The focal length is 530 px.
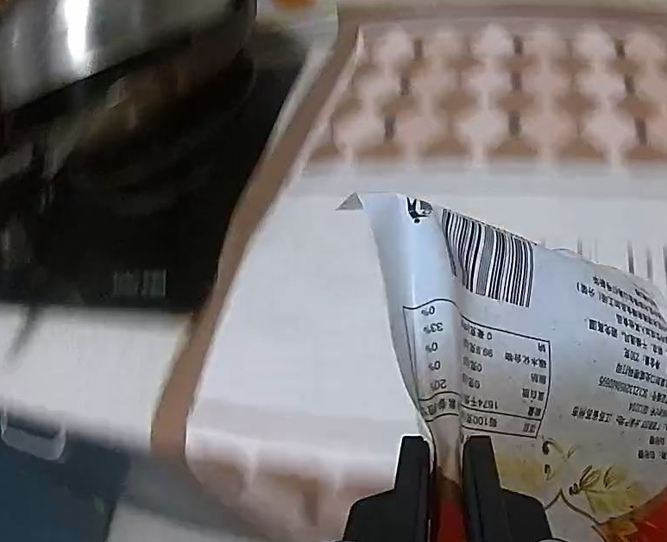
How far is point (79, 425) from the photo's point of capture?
1.335ft

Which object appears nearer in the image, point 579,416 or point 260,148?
point 579,416

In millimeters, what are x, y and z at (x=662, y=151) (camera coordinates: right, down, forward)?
(283, -112, 396)

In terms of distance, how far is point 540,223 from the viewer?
1.233 ft

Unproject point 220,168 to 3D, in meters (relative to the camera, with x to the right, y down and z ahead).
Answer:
(-0.120, -0.106, 0.540)

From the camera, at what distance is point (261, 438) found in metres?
0.333

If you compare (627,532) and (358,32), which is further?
(358,32)

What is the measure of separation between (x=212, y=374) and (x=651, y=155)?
0.402 m

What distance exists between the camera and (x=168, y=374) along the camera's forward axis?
0.394 metres

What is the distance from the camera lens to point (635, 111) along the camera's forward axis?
1.439ft

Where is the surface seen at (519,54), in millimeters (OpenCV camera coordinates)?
(202, -253, 549)

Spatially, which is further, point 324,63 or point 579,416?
point 324,63

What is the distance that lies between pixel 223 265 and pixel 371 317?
0.150m

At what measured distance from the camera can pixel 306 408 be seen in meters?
0.336

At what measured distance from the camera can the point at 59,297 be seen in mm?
509

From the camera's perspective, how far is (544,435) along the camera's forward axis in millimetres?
124

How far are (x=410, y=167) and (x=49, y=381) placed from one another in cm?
38.8

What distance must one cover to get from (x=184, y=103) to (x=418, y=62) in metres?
0.276

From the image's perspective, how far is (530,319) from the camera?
130 millimetres

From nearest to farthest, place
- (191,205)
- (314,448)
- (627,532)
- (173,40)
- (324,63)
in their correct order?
1. (627,532)
2. (314,448)
3. (173,40)
4. (191,205)
5. (324,63)

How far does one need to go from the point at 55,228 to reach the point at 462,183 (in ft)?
1.578

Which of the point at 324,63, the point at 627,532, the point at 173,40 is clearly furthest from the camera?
the point at 324,63

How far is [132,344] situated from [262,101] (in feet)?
1.055
